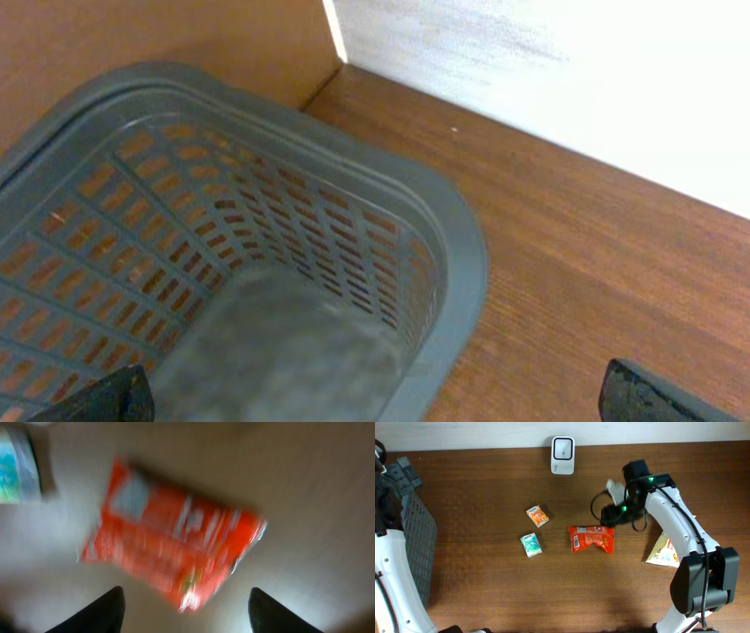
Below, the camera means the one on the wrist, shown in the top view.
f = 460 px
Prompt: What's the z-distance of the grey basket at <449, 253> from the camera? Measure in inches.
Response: 8.4 inches

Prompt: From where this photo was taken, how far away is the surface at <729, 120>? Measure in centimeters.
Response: 43.5 centimeters

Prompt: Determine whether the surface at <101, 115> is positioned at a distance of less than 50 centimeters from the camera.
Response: yes

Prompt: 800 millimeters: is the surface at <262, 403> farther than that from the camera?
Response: no

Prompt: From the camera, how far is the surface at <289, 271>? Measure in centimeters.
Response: 51.9 centimeters

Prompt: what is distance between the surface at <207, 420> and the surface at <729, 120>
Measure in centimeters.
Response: 59.2 centimeters

